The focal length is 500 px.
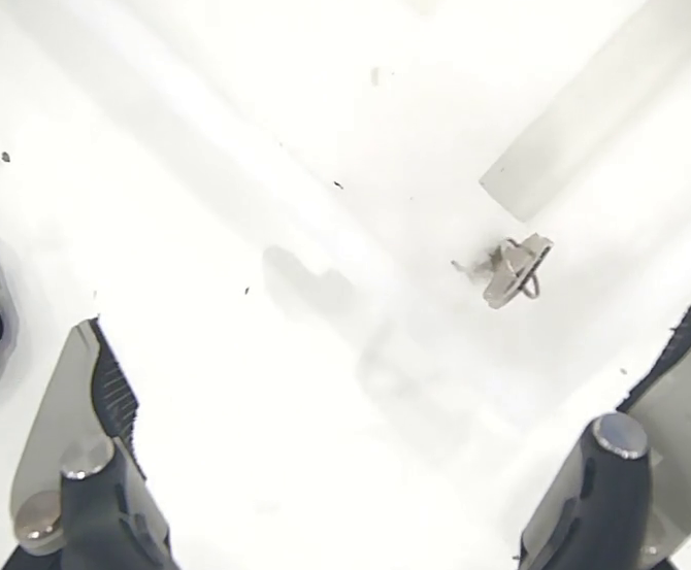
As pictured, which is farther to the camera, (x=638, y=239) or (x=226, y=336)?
(x=226, y=336)

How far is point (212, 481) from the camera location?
0.250 meters

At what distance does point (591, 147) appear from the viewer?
0.151m

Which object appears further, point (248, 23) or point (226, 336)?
point (226, 336)

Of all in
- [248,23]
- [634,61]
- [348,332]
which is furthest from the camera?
[348,332]

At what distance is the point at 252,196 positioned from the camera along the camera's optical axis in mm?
215

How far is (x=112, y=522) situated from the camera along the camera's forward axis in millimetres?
76

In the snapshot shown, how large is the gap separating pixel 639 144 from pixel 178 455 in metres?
0.244

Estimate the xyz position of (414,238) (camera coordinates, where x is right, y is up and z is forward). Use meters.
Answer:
(0.023, 0.016, 0.168)

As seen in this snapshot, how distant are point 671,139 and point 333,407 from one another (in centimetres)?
17.0

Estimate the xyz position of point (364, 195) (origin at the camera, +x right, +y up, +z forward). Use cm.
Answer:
(0.6, 3.1, 16.9)

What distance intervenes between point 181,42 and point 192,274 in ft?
0.326

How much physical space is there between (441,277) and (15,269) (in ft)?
0.704

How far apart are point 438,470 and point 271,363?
0.091 m

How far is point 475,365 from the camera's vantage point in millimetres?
176

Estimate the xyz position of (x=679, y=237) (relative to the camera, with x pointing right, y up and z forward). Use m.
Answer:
(0.106, 0.015, 0.149)

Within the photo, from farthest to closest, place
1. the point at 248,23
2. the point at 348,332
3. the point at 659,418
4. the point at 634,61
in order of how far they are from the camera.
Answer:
the point at 348,332
the point at 248,23
the point at 634,61
the point at 659,418

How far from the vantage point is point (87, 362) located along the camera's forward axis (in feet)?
0.345

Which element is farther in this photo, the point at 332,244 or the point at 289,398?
the point at 289,398

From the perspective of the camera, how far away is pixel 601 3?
143 millimetres

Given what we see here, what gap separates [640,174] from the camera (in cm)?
14.9

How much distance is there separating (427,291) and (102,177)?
0.160 metres

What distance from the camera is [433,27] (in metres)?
0.155
